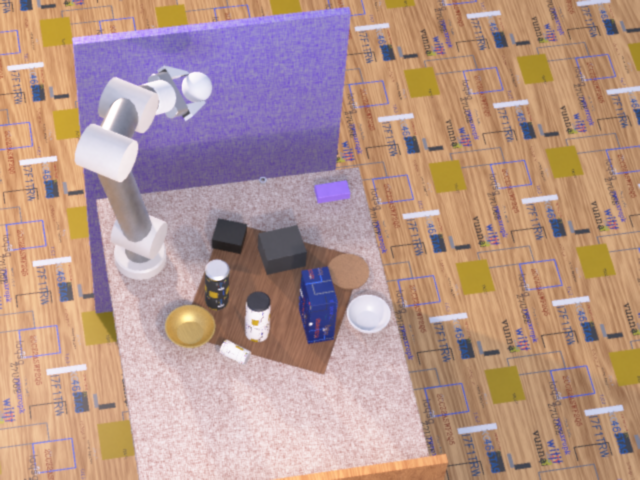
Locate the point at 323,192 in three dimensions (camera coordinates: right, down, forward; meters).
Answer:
(0.008, -0.110, 4.583)

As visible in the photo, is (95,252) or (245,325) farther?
(95,252)

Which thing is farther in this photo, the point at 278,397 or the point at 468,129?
the point at 468,129

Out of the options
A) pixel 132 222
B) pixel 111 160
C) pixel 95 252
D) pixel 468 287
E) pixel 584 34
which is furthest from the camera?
pixel 584 34

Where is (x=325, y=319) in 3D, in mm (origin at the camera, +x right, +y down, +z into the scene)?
(12, 173, 4303)

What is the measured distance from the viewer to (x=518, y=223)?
5663mm

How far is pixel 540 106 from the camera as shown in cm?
590.6

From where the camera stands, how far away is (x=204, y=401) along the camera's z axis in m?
4.284

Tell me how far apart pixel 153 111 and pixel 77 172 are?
62.74 inches

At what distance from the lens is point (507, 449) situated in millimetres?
5251

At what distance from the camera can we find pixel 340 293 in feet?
14.612

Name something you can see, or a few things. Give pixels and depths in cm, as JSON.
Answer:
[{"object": "battery", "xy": [235, 352], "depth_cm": 431.7}, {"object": "ball", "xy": [196, 87], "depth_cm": 434.8}]

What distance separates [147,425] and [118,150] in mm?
663

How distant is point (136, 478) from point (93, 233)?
649 millimetres

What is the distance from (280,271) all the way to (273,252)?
0.062 m

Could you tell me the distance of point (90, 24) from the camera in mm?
5996

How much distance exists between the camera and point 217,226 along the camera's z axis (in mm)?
4495

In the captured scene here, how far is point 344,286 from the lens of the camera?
4.460 meters
